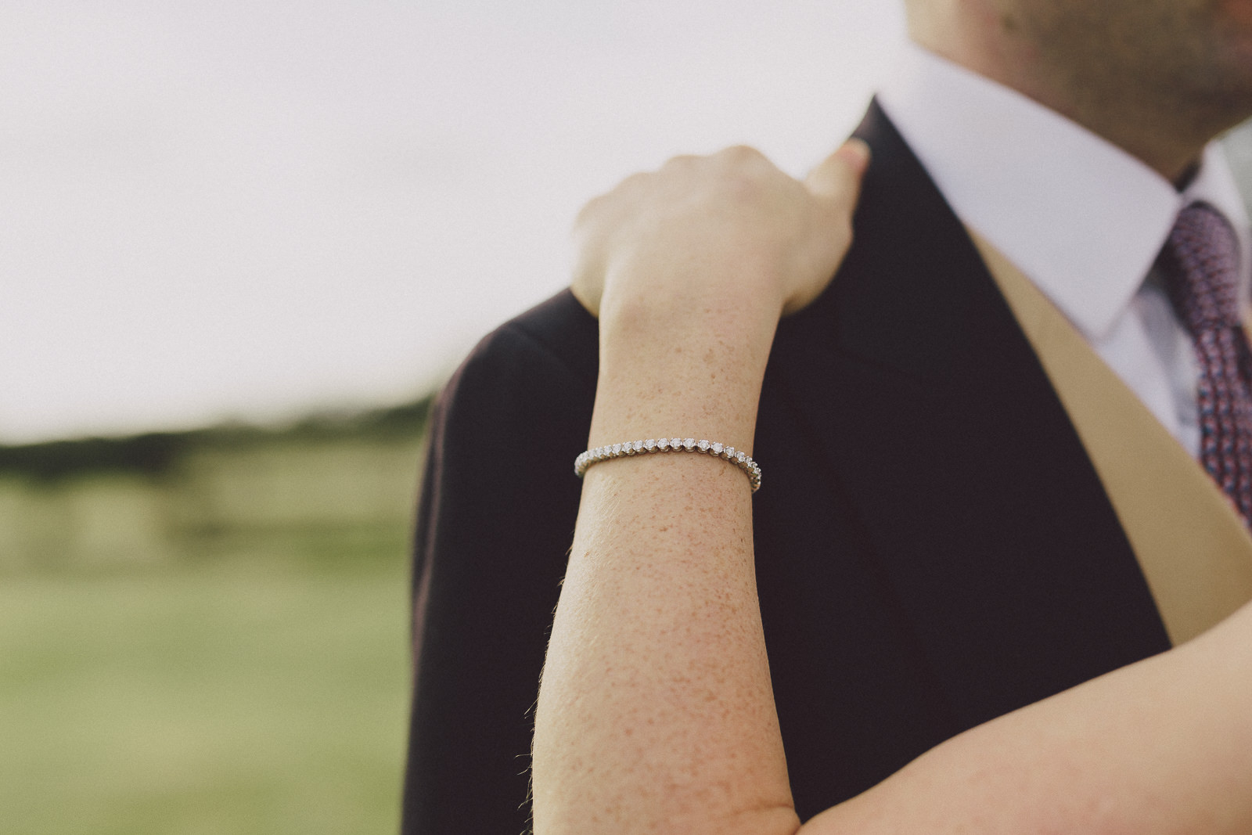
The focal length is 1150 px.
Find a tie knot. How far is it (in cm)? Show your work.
Location: (1203, 269)
Edges: (1197, 203), (1208, 329)
Apparent size = √((1208 - 1197)² + (329 - 203)²) = 126 px
True size ≈ 4.8 cm
Depth = focal length × true size / apparent size = 1150 × 4.8 / 126 = 43.8 cm
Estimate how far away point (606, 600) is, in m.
0.289
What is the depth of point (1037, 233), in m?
0.409
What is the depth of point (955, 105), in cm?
42.0
